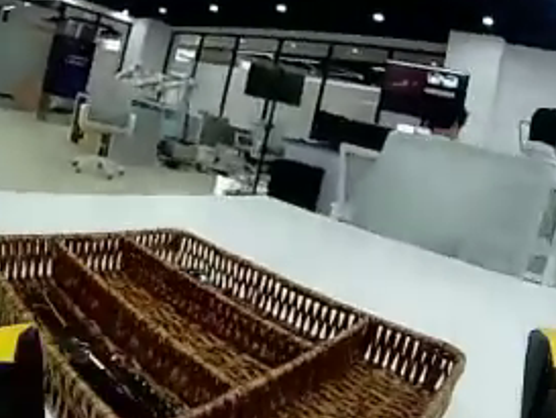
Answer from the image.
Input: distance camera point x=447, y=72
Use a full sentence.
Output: The distance between the lens and point x=447, y=72 is 2.68m.
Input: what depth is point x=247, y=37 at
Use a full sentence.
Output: From the viewpoint of this photo, point x=247, y=37 is 5.45m away.
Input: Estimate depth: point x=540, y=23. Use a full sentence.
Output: The depth of point x=540, y=23 is 3.91m.
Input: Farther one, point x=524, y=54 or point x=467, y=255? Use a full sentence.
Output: Of point x=524, y=54 and point x=467, y=255, the one farther from the camera is point x=524, y=54.
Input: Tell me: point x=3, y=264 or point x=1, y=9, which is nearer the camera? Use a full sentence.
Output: Looking at point x=3, y=264 and point x=1, y=9, what sits nearer the lens is point x=3, y=264.
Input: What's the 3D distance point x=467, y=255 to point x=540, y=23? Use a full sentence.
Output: Measured point to point, point x=467, y=255 and point x=540, y=23 are 4.53m apart.
